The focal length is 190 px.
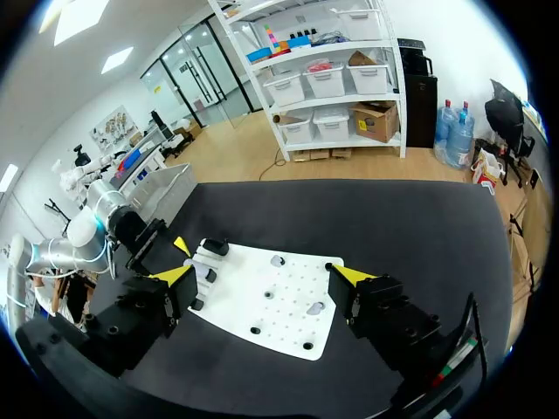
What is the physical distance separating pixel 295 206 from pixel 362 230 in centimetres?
14.3

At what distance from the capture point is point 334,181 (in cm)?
37.8

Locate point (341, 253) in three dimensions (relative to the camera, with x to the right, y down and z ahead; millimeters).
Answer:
(115, 79, 270)

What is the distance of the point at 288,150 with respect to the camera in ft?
5.766

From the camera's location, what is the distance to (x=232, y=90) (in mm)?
3138

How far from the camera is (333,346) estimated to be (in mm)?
178

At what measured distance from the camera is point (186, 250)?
0.323 metres

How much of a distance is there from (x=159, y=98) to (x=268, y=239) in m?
5.273

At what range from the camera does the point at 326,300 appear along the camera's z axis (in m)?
0.224

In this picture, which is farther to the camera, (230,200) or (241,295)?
(230,200)

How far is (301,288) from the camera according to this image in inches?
9.84

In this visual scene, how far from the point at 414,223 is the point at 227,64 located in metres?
3.733

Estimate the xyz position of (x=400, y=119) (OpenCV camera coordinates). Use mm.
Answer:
(1073, -687, 1104)

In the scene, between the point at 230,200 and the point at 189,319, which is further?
the point at 230,200

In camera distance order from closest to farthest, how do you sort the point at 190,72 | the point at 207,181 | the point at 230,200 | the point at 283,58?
1. the point at 230,200
2. the point at 283,58
3. the point at 207,181
4. the point at 190,72

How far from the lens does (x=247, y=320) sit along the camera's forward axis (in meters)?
0.241

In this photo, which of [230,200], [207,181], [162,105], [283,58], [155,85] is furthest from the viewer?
[162,105]

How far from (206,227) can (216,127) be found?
12.352ft

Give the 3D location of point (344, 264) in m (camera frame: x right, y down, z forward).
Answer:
(0.116, 0.093, 0.255)

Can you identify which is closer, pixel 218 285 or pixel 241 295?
pixel 241 295

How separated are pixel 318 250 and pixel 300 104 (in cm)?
132.6

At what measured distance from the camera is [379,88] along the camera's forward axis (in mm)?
956

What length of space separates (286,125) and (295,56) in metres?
0.632
